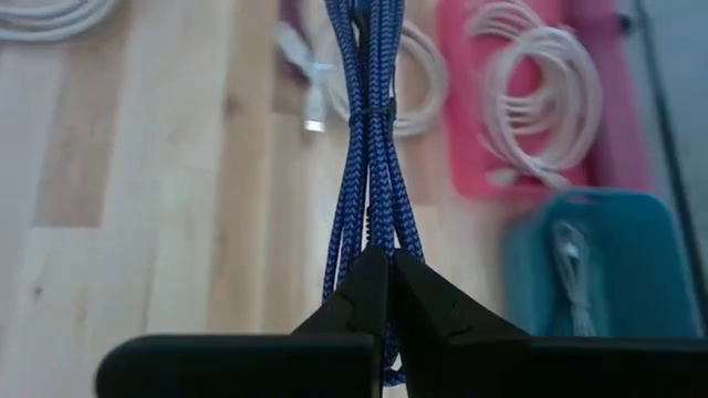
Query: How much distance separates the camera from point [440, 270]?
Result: About 13.7 in.
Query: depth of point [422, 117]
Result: It's 14.7 in away.
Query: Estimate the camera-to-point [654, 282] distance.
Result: Approximately 13.1 in.
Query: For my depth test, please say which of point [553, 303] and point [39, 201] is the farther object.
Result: Point [553, 303] is deeper.
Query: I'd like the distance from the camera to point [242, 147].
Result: Roughly 13.0 in from the viewpoint.
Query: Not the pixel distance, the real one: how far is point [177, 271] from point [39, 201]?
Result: Around 4.7 in, point to point.
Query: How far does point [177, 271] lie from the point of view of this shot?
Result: Depth: 11.6 in.
